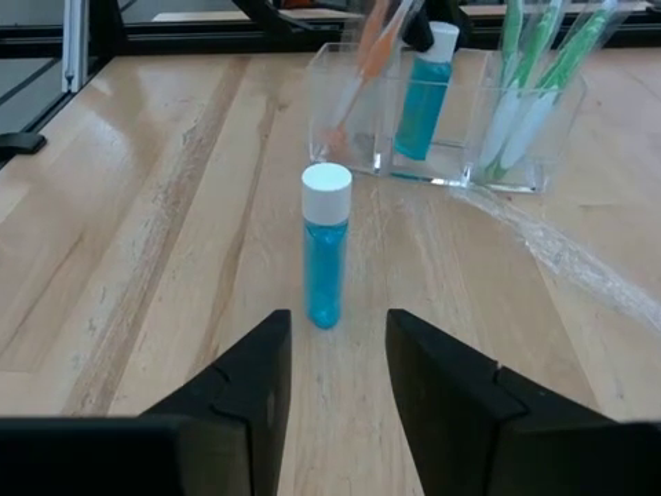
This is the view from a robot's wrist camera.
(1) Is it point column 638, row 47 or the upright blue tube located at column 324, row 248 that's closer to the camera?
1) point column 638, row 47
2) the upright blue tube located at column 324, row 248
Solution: 2) the upright blue tube located at column 324, row 248
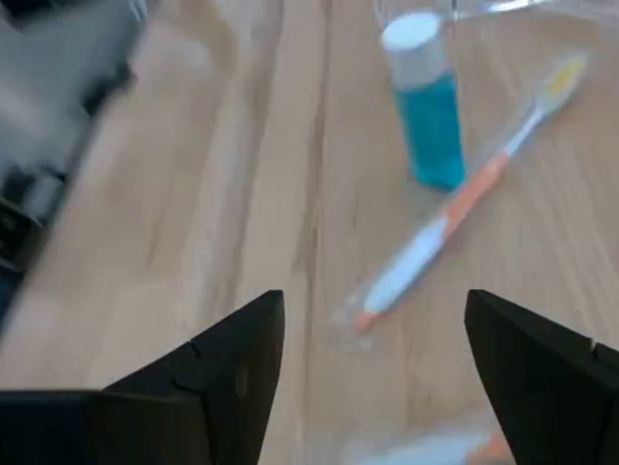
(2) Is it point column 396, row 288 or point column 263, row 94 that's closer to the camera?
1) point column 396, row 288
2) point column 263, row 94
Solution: 1) point column 396, row 288
